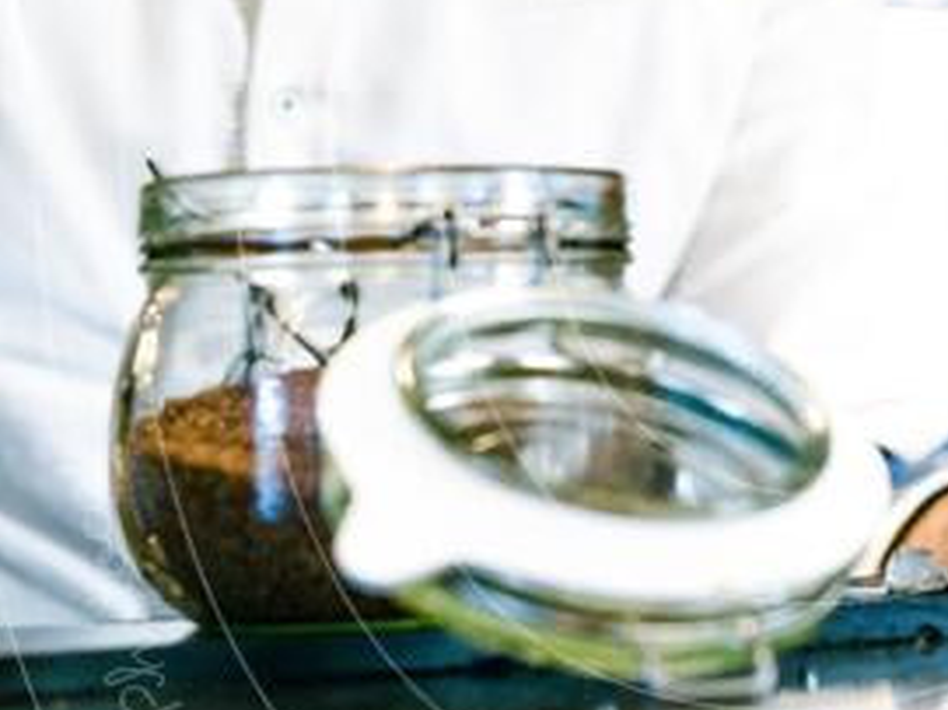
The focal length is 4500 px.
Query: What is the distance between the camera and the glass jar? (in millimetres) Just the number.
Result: 944
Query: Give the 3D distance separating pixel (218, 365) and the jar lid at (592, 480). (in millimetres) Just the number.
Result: 122
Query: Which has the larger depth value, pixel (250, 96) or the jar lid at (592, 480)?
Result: pixel (250, 96)
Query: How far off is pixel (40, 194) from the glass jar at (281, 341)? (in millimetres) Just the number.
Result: 390
